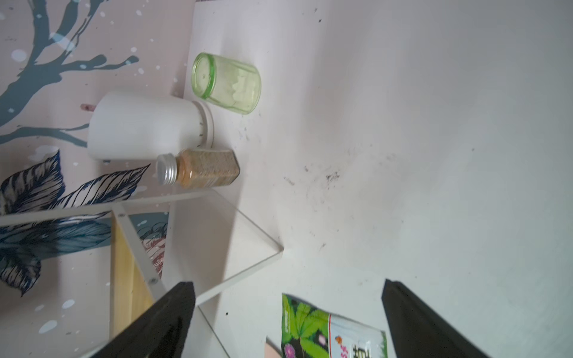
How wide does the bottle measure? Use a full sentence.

The span of the bottle from edge to edge is 5.7 centimetres.

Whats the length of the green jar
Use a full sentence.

The true length of the green jar, not its pixel size, is 9.9 centimetres.

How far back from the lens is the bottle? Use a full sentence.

The camera sees the bottle at a depth of 30.4 centimetres.

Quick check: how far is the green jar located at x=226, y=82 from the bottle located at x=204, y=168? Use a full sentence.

The vector from the green jar to the bottle has a length of 12.0 centimetres.

